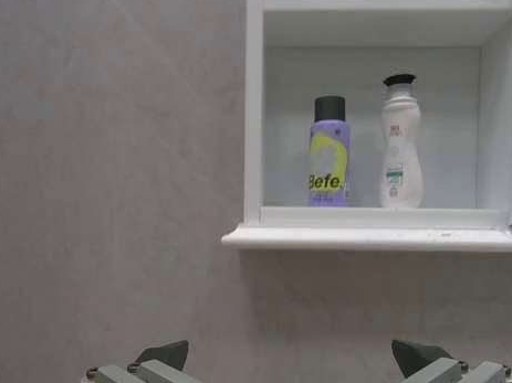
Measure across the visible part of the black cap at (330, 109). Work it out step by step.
Actual size ≈ 3.2 cm
Endpoints: (315, 109), (345, 109)
Apparent size = 345 − 315 = 30 px
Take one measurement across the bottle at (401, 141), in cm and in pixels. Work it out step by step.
Actual size ≈ 14.5 cm
Endpoints: (401, 74), (401, 208)
Apparent size = 208 − 74 = 134 px
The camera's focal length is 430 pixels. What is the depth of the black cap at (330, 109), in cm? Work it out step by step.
Depth = focal length × actual size ÷ apparent size = 430 × 3.2 ÷ 30 = 45.9 cm
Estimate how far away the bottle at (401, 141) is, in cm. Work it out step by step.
Depth = focal length × actual size ÷ apparent size = 430 × 14.5 ÷ 134 = 46.5 cm
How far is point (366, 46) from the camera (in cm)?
54.0
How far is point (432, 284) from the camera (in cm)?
55.1
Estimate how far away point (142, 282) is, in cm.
57.6
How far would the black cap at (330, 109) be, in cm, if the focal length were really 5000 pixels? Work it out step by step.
Depth = focal length × actual size ÷ apparent size = 5000 × 3.2 ÷ 30 = 533.3 cm
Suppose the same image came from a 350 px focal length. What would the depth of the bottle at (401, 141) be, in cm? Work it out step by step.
Depth = focal length × actual size ÷ apparent size = 350 × 14.5 ÷ 134 = 37.9 cm
